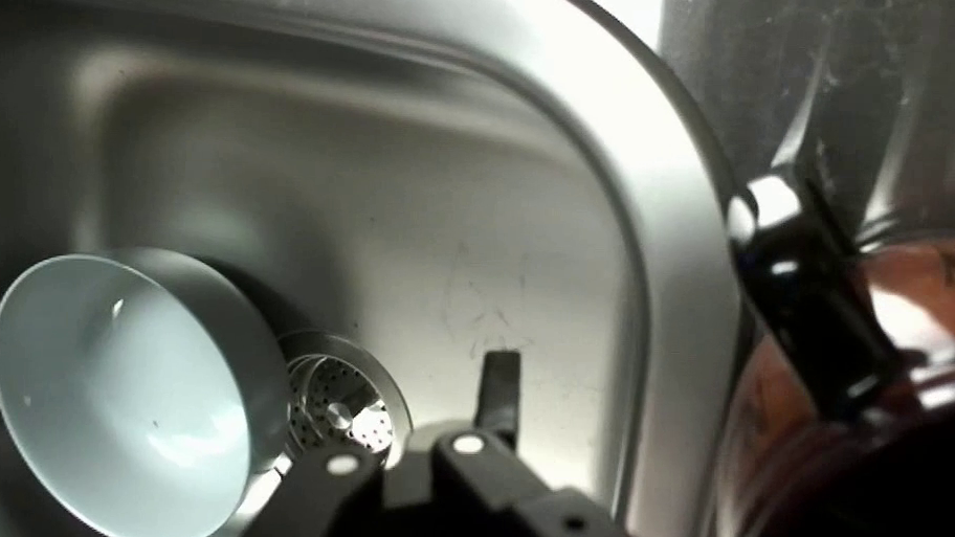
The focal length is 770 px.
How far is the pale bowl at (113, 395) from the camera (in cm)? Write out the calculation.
True span ≈ 17.5 cm
Edge pixels: (48, 492), (219, 274)
Apparent span = √((219 - 48)² + (492 - 274)²) = 277 px
Depth = focal length · true span / apparent span = 770 · 17.5 / 277 = 48.6 cm
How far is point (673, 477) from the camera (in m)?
0.227
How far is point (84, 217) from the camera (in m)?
0.472
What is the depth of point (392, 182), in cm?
40.6
